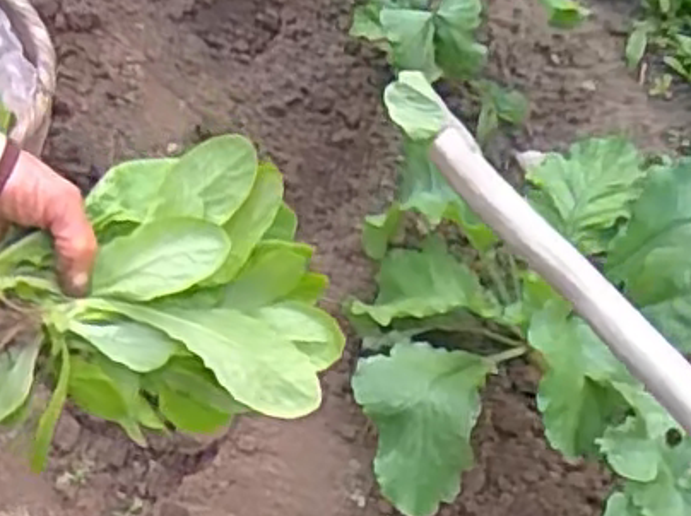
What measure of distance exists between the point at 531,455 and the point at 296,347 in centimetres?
53.2

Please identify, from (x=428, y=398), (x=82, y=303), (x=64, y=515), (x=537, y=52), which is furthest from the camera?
(x=537, y=52)

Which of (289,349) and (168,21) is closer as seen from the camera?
(289,349)

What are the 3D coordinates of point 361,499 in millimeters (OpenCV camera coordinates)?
(16, 244, 1000)

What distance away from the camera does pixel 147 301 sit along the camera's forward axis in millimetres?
515

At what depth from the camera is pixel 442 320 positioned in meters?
1.03

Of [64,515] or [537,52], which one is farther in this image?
[537,52]

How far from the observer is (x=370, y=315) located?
0.98m

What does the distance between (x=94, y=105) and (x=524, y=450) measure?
69.1 centimetres

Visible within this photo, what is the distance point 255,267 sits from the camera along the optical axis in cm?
53.6

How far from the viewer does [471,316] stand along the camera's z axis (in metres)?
1.04

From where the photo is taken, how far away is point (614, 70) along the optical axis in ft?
4.07

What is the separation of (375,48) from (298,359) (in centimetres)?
83.4

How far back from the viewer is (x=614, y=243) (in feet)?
3.31

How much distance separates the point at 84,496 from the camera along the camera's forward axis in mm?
1025

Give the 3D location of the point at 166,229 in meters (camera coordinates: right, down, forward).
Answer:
(-0.094, -0.015, 0.517)

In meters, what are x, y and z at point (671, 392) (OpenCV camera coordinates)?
(0.217, 0.089, 0.663)

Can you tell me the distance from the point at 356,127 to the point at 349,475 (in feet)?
1.46

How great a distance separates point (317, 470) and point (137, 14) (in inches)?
27.00

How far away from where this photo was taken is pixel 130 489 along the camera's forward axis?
1.06 m

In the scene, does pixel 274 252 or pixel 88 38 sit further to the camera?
pixel 88 38

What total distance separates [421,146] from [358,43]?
1.103ft

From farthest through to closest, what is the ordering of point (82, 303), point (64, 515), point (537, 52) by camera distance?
point (537, 52)
point (64, 515)
point (82, 303)
